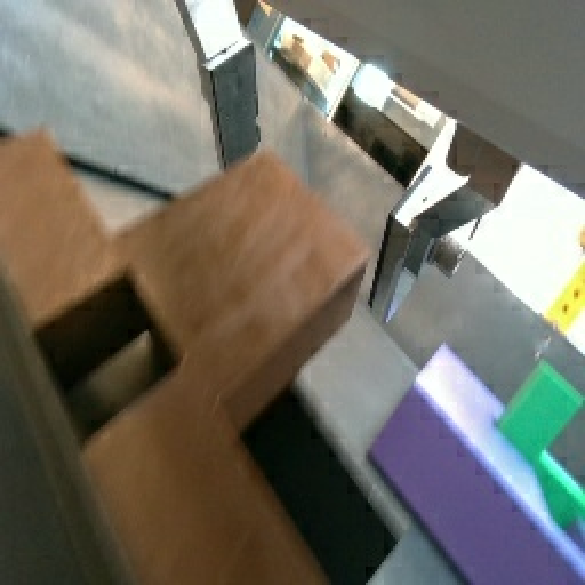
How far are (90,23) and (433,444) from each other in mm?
339

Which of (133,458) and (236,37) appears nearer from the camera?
(133,458)

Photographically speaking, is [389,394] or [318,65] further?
[318,65]

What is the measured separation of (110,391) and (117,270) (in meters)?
0.042

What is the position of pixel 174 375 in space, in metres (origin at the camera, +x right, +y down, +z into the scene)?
(-0.031, 0.018, 0.100)

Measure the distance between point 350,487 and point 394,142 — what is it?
2.390 metres

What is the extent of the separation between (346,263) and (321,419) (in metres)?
0.045

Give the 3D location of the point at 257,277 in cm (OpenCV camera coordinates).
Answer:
(-1.0, -0.4, 12.8)

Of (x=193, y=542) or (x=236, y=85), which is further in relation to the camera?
(x=236, y=85)

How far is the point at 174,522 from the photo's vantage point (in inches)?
3.18

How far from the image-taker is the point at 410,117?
2514mm

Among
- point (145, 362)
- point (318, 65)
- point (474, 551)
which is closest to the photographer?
point (145, 362)

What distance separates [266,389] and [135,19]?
1.019 feet

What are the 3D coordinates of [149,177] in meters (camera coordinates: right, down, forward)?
(-0.119, -0.075, 0.309)

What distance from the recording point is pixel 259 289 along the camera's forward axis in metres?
0.125

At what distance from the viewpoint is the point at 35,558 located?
0.095 metres

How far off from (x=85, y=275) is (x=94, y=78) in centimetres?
21.7

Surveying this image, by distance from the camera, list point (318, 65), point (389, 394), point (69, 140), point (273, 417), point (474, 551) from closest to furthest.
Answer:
1. point (273, 417)
2. point (474, 551)
3. point (69, 140)
4. point (389, 394)
5. point (318, 65)

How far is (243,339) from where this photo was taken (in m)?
0.113

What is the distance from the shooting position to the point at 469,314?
19.64 inches

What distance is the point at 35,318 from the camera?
102 millimetres

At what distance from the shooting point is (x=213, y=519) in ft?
0.270

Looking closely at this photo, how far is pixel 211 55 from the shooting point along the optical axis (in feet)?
0.469
